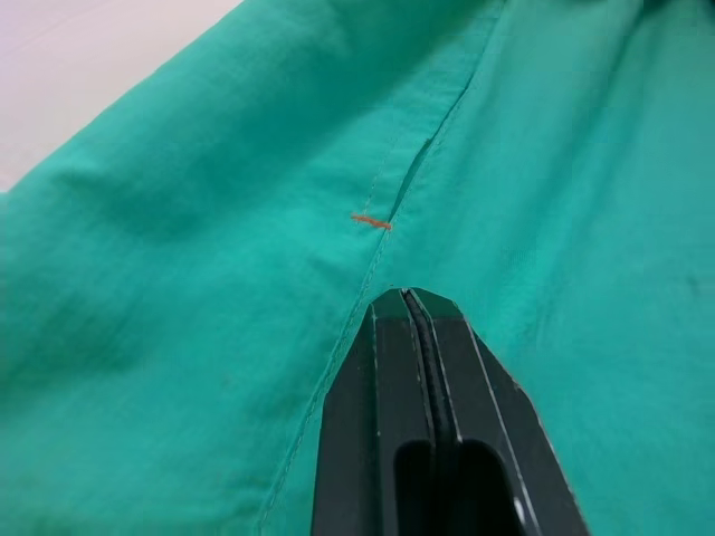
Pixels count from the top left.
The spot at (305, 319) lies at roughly 4 in from the camera.
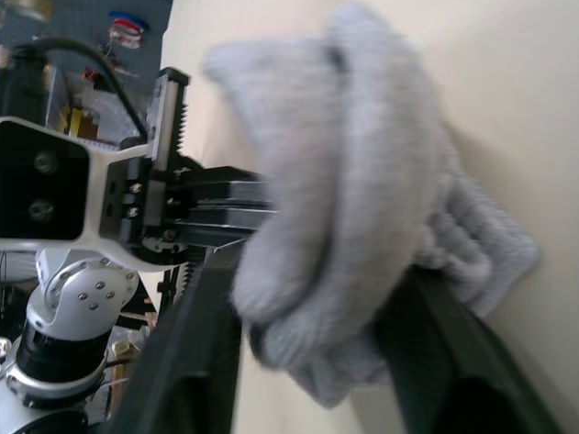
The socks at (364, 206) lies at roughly 2 in from the camera.
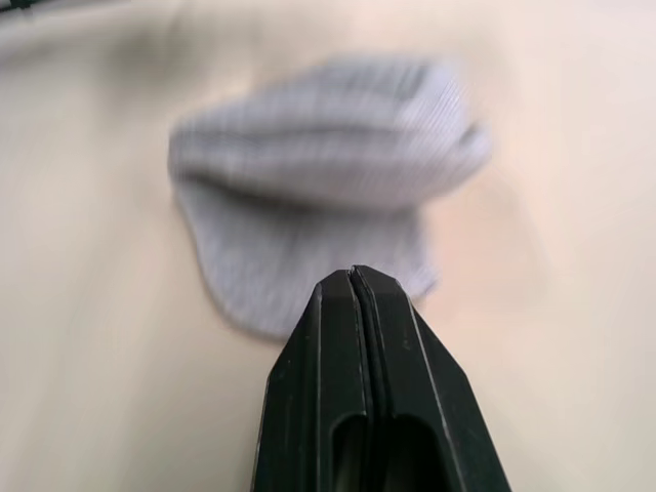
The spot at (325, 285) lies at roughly 3 in from the camera.
